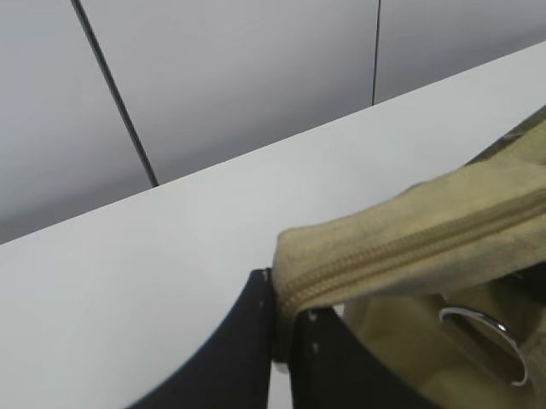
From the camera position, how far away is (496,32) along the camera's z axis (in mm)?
651

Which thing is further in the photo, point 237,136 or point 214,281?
point 237,136

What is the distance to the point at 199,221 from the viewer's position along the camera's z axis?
42.7 cm

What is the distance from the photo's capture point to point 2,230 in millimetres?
508

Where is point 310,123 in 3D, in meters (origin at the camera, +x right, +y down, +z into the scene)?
(0.054, -0.097, 0.611)

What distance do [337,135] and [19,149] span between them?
1.161ft

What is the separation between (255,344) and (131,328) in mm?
303

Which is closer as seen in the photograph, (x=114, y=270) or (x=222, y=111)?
(x=114, y=270)

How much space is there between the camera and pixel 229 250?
0.396 meters

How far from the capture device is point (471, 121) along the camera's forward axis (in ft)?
1.608

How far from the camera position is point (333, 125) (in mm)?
516

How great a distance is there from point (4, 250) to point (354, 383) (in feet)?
1.510

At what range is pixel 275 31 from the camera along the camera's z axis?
1.635 ft

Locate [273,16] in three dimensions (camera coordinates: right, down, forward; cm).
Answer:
(0.0, -20.0, 48.5)

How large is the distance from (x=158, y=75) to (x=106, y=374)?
307 millimetres

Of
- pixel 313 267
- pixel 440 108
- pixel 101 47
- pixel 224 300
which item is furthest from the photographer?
pixel 440 108

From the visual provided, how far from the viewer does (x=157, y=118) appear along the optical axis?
0.503 metres
